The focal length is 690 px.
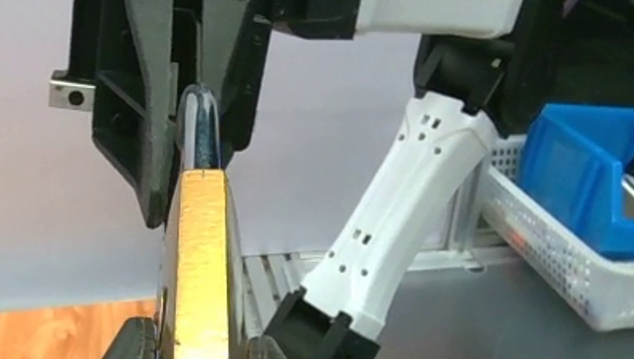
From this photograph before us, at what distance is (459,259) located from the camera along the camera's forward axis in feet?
2.97

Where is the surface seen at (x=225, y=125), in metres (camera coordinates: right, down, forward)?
(-0.035, -0.020, 0.258)

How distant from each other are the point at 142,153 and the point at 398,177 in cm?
35.6

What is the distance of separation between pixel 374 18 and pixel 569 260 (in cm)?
47.5

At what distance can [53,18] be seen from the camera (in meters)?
0.69

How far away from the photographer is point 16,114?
2.385 feet

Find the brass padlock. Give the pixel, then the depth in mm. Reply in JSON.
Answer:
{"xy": [200, 267], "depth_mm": 115}

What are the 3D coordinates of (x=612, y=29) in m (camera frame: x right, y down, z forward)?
(1.874, -0.948, 4.893)

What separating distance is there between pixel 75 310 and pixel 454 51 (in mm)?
495

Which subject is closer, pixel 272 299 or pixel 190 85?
pixel 190 85

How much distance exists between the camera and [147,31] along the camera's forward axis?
0.680ft

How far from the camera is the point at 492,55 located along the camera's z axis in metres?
0.53

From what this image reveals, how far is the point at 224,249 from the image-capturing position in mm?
118

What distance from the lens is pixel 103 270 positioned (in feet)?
2.75

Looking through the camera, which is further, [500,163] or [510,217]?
[500,163]

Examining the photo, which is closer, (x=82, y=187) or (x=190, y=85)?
(x=190, y=85)

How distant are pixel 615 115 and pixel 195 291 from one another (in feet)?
3.14

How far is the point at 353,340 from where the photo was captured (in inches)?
20.78
